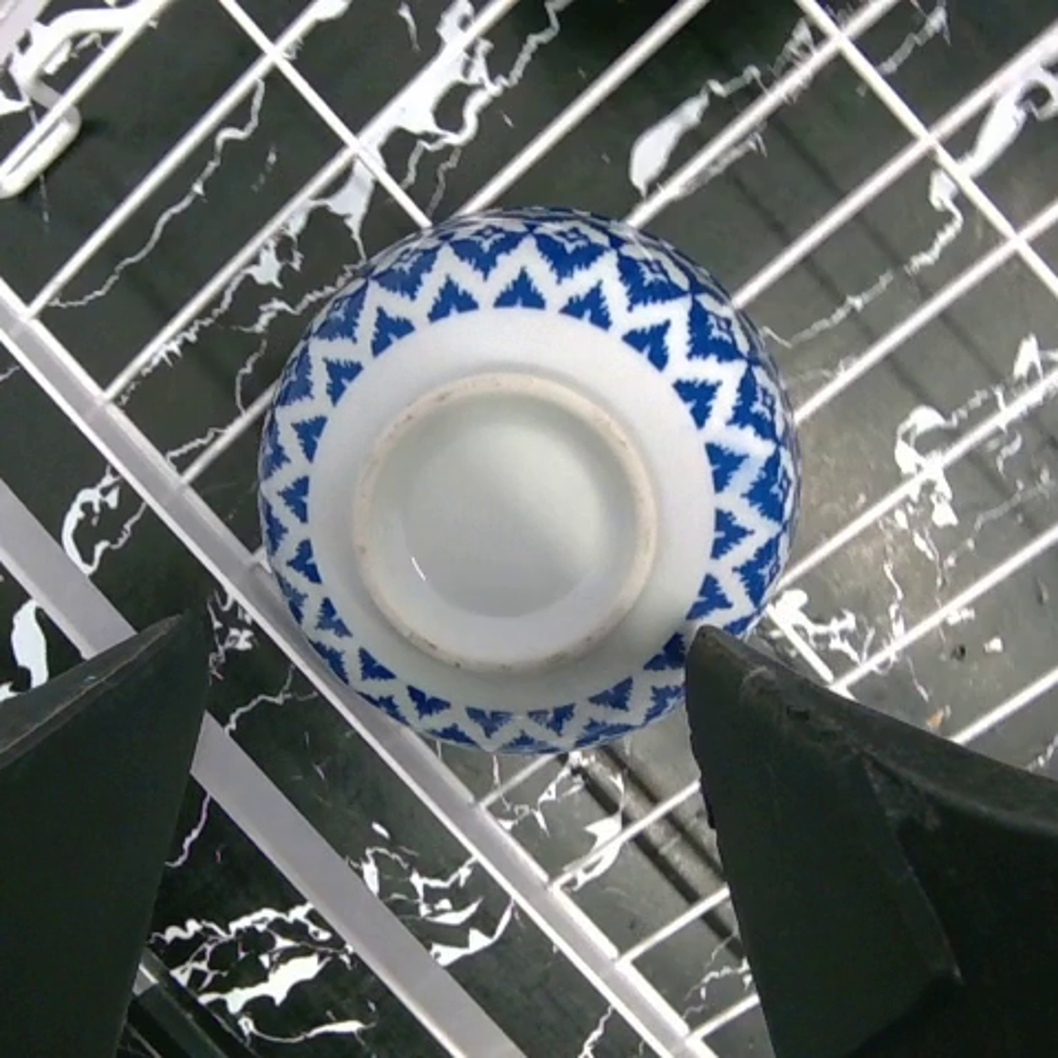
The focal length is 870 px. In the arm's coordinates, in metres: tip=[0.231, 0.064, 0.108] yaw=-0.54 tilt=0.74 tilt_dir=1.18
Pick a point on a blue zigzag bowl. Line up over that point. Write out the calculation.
Blue zigzag bowl: pixel (527, 472)
Going straight down, the gripper lands at: (440, 644)
Gap right in the picture ≈ 0.016 m
Gap up in the picture ≈ 0.030 m
Picture right, in the arm's axes = (cos(yaw), sin(yaw)) = (cos(-0.54), sin(-0.54)) = (0.858, -0.514)
Picture up, in the arm's axes = (-sin(yaw), cos(yaw)) = (0.514, 0.858)
Move = gap right × picture right + gap up × picture up = 0.016 × (0.858, -0.514) + 0.030 × (0.514, 0.858) = (0.029, 0.018) m
Goal = tip + move = (0.231, 0.064) + (0.029, 0.018) = (0.260, 0.082) m
Length of the move = √(0.029² + 0.018²) = 0.034 m
Lined up to begin with (within 0.02 m)? 0.034 ≥ 0.02, so no
